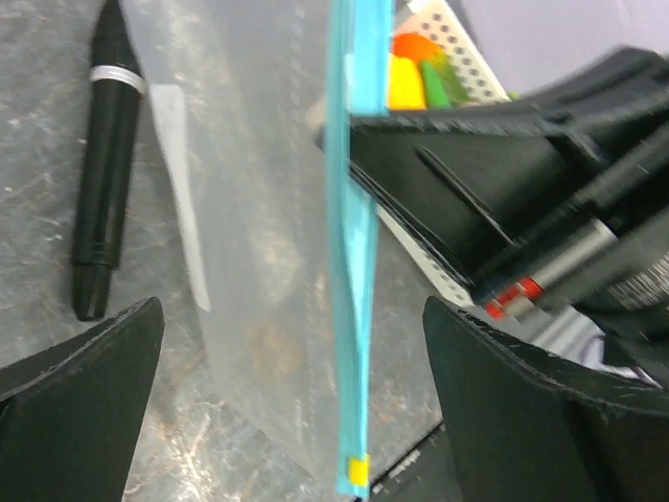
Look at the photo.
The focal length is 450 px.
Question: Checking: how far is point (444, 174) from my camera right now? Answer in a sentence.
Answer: The estimated depth of point (444, 174) from the camera is 164 millimetres.

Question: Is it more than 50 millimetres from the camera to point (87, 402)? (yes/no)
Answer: Yes

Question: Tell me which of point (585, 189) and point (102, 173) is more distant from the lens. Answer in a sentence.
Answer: Comparing point (102, 173) and point (585, 189), the more distant object is point (102, 173).

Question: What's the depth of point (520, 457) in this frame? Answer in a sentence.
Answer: The camera depth at point (520, 457) is 89 millimetres.

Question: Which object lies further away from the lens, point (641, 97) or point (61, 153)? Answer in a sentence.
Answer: Of point (641, 97) and point (61, 153), the more distant from the viewpoint is point (61, 153).

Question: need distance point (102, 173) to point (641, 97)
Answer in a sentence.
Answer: Point (102, 173) and point (641, 97) sit about 294 millimetres from each other.

